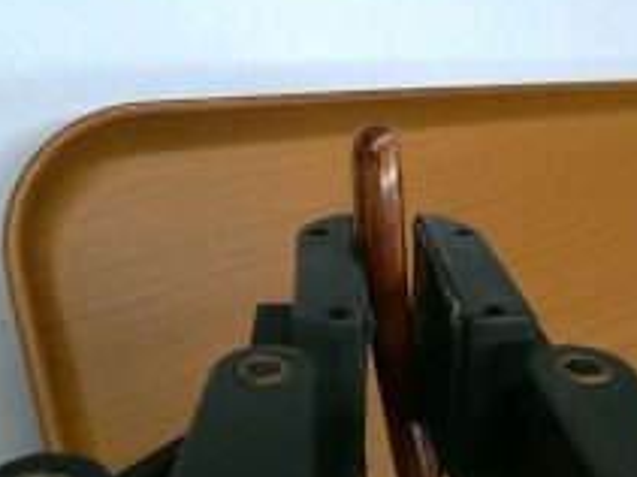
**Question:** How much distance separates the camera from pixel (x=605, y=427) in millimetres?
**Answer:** 63 mm

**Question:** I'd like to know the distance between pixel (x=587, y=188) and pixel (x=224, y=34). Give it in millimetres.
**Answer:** 131 mm

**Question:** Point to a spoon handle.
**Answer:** (x=387, y=255)

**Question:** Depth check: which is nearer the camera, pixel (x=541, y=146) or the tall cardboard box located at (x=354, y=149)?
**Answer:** I can't see the tall cardboard box here.

